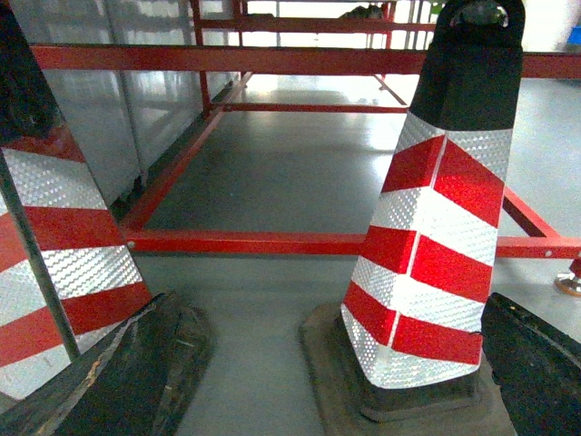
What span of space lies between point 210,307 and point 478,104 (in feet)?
2.335

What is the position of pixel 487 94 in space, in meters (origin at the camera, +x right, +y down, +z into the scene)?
(0.221, -0.155, 0.427)

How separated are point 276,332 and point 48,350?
1.444 ft

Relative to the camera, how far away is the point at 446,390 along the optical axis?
628 millimetres

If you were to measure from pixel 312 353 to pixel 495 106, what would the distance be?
0.550 metres

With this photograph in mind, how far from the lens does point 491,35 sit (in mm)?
416

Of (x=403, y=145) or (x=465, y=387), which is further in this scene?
(x=465, y=387)

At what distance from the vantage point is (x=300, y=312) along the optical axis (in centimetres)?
87.4

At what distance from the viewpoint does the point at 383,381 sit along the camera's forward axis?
590mm

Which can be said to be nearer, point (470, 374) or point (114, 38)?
point (470, 374)

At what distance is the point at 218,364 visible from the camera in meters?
0.747

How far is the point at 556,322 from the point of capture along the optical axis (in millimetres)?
864

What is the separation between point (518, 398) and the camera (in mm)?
85

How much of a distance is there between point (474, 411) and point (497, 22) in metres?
0.606

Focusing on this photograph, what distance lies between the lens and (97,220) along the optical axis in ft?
1.716

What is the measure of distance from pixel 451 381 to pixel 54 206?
65.9cm

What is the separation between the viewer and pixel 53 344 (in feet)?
1.623

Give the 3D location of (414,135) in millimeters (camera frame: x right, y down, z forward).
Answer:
(155, -121, 492)

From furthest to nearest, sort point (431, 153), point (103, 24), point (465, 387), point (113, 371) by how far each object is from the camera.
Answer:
1. point (103, 24)
2. point (465, 387)
3. point (431, 153)
4. point (113, 371)

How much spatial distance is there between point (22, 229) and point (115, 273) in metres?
0.162

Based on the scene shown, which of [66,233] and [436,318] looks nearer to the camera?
[66,233]

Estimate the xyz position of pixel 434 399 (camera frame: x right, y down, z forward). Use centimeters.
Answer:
(23.2, 29.9, 62.7)

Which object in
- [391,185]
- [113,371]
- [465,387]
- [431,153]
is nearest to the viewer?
[113,371]
